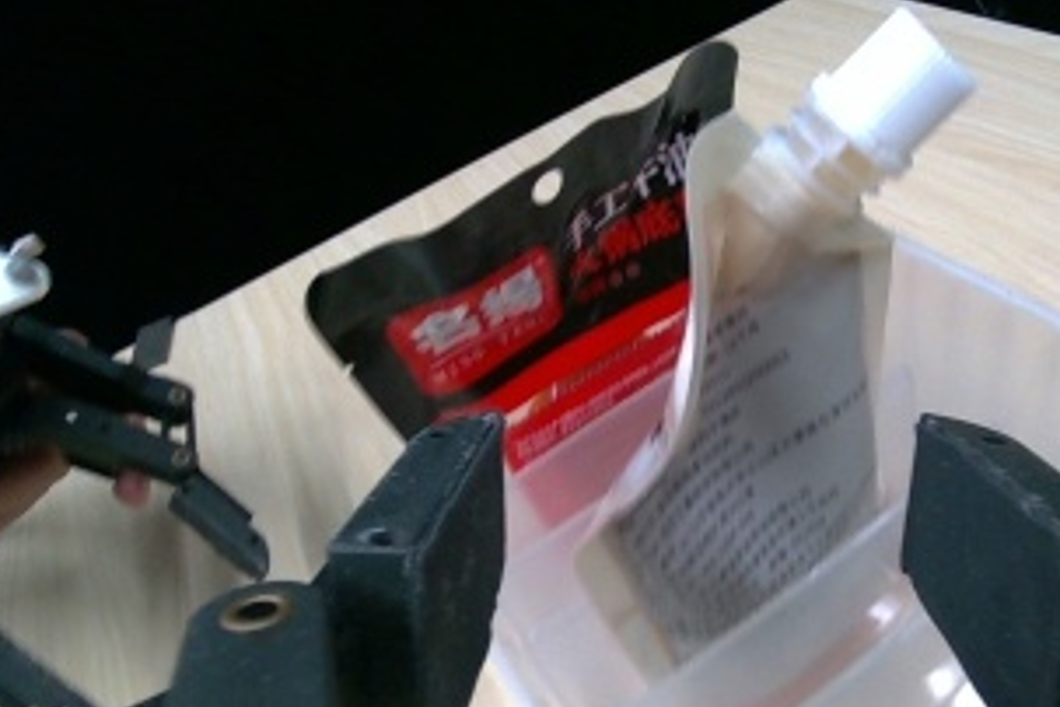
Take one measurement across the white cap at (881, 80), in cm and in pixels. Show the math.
True size ≈ 1.6 cm
Edge pixels: (855, 54), (929, 128)
Size in the image = √((929 − 855)² + (128 − 54)²) = 105 px
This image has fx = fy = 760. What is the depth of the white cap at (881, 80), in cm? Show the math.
Distance from the camera = focal length × true size / size in the image = 760 × 1.6 / 105 = 11.6 cm
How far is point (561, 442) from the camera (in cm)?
21.9
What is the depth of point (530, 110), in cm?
101.4
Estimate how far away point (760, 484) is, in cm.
16.2
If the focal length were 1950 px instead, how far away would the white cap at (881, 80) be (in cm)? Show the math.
Distance from the camera = focal length × true size / size in the image = 1950 × 1.6 / 105 = 29.7 cm
